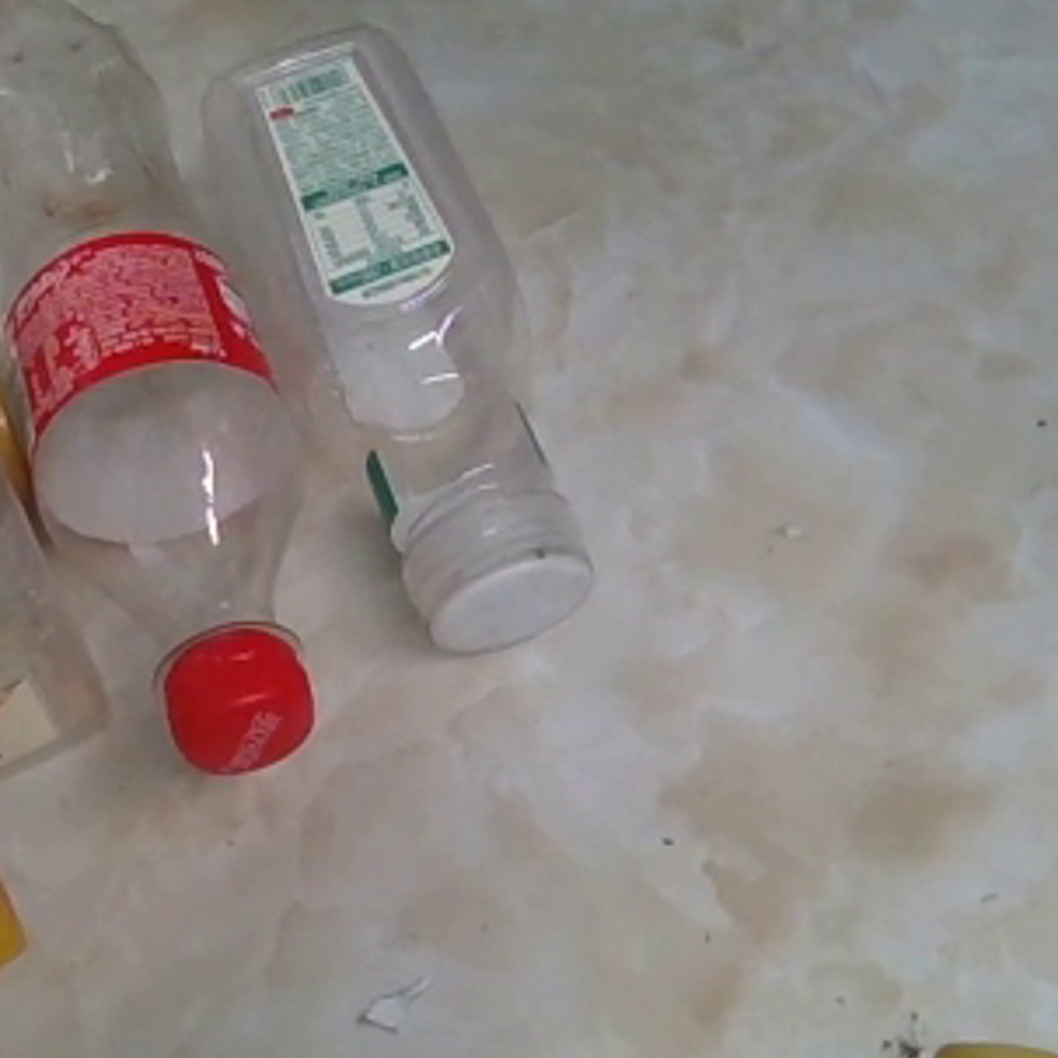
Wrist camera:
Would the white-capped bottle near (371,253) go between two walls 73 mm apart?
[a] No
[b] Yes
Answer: b
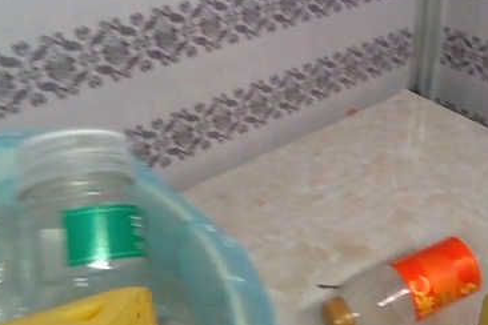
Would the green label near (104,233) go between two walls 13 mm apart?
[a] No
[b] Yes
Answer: a
